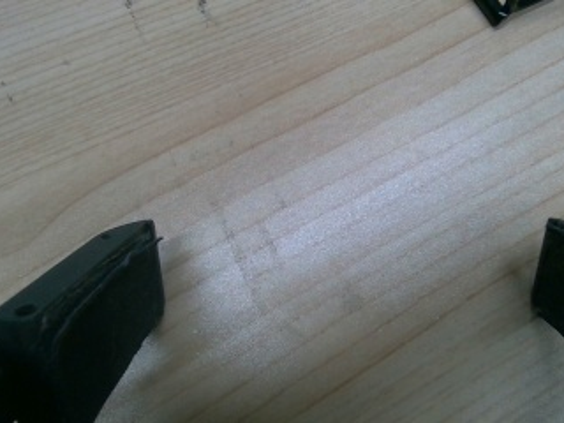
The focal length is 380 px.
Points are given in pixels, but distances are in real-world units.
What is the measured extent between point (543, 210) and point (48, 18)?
0.161 metres

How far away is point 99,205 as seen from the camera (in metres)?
0.111

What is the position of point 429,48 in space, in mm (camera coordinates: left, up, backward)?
(-45, 50, -114)

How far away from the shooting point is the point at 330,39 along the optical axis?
118mm

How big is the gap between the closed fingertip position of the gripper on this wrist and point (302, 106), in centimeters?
4.0

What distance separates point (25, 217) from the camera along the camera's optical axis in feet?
0.366

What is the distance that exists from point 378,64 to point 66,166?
9.7 cm

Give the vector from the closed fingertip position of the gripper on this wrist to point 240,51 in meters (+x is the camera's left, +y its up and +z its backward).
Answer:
(0.030, 0.057, -0.007)

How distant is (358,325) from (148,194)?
0.068 meters

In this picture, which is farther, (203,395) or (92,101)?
(92,101)

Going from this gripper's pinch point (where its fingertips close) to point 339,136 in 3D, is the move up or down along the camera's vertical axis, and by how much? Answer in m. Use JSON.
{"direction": "up", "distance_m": 0.029}

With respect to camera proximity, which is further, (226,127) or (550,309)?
(226,127)

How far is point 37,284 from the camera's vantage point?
0.064m

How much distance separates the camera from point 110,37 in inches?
4.88

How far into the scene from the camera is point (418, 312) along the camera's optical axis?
0.095 metres

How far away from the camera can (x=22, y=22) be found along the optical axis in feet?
0.419

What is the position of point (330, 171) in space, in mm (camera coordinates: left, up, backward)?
(-14, 11, -107)

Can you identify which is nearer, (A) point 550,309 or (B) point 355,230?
(A) point 550,309

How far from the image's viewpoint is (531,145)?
0.104 metres

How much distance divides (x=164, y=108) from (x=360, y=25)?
66mm

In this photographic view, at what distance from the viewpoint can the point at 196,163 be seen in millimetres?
111

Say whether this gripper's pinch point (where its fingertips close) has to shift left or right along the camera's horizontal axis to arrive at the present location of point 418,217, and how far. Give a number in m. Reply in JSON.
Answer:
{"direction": "right", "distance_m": 0.020}

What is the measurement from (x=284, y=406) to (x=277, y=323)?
20 mm

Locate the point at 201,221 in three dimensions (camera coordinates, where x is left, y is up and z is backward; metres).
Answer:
(0.022, -0.003, -0.107)

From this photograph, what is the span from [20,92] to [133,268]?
8.3 centimetres
